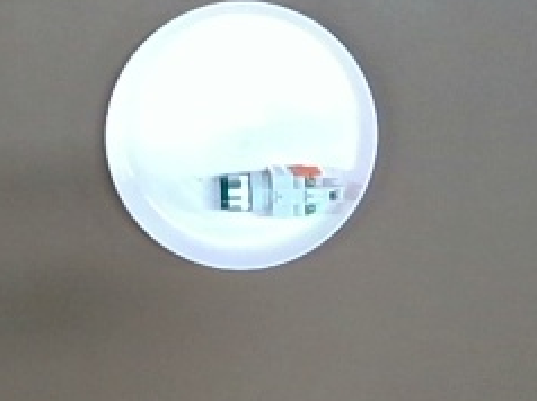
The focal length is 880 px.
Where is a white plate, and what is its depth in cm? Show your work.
Pixel: (240, 86)
Edges: (107, 135), (375, 135)
Apparent size = 375 - 107 = 268 px
Actual size ≈ 18.4 cm
Distance from the camera = focal length × actual size / apparent size = 880 × 18.4 / 268 = 60.4 cm
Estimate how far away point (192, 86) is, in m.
0.60
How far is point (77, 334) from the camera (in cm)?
63.4
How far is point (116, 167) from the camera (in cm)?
60.4
